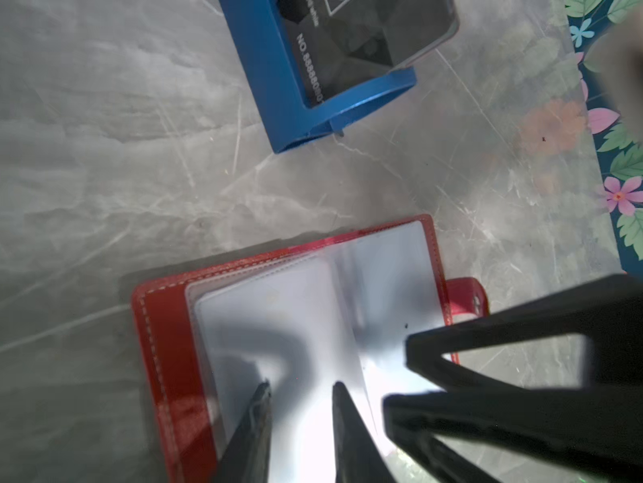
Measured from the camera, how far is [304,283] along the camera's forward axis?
120 millimetres

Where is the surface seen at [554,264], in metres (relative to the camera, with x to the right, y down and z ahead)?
(0.238, 0.022, 0.288)

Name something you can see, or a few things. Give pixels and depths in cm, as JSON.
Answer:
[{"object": "blue rack", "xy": [279, 96], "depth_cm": 10.7}]

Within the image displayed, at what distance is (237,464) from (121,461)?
0.050 meters

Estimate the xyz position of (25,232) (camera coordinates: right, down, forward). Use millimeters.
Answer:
(-84, -3, 72)

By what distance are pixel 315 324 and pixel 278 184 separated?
61 millimetres

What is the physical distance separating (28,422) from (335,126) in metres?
0.140

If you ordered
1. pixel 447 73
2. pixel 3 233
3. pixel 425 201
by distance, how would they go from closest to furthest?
pixel 3 233 → pixel 425 201 → pixel 447 73

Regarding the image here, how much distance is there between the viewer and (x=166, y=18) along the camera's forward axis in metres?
0.099

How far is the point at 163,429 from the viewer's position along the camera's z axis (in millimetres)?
86

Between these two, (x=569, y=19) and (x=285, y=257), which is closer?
(x=285, y=257)

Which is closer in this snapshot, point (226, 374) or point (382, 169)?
point (226, 374)

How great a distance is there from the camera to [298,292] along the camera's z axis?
11.8 centimetres

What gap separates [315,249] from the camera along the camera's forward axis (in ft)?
0.411

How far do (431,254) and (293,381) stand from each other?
11.1 centimetres

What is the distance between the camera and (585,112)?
1.379ft

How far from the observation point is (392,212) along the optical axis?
158mm

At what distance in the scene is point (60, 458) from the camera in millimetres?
72
